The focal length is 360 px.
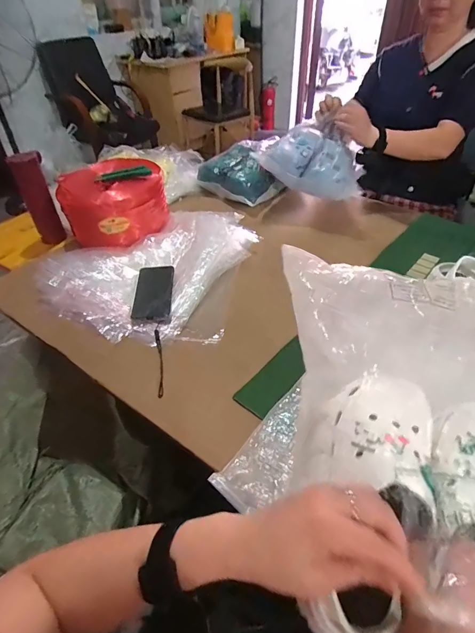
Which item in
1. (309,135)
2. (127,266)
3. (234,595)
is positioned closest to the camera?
(234,595)

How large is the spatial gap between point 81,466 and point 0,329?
48.76 inches

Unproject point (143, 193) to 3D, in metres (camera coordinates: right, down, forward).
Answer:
(-0.233, -0.306, 0.905)

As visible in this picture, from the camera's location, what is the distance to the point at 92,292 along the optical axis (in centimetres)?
73.6

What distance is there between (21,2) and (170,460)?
8.321ft

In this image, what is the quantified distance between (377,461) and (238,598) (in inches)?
8.69

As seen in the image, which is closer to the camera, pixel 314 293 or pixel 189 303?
pixel 314 293

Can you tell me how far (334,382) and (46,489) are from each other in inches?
22.63

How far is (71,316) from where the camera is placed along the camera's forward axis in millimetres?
730

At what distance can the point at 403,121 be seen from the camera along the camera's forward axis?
1214 mm

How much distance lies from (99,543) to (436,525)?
0.993ft

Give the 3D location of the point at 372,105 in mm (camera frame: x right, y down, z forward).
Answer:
(469, -734, 1267)

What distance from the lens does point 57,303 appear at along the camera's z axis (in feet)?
2.428

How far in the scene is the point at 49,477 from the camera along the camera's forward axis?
0.676 m

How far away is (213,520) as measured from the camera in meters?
0.319

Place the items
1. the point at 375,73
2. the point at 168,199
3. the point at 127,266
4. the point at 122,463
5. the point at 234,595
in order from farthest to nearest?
the point at 375,73 > the point at 168,199 > the point at 127,266 > the point at 122,463 > the point at 234,595

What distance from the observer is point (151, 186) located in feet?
3.027

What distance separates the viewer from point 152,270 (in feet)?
2.642

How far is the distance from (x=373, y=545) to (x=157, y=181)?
903 mm

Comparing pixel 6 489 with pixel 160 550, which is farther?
pixel 6 489

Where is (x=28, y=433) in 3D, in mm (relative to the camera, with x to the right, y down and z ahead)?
(-403, 225, 701)

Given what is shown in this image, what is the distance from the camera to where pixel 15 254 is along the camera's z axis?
0.927 m

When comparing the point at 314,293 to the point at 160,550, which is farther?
the point at 314,293
